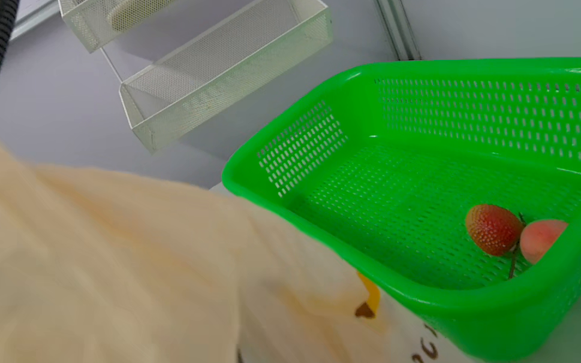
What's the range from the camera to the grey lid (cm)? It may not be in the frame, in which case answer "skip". skip
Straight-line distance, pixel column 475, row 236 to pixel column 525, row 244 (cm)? 3.7 cm
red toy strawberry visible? yes
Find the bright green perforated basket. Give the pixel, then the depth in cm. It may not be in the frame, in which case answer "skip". column 461, row 298, 27.0 cm
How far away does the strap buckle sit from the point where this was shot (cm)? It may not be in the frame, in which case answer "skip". skip
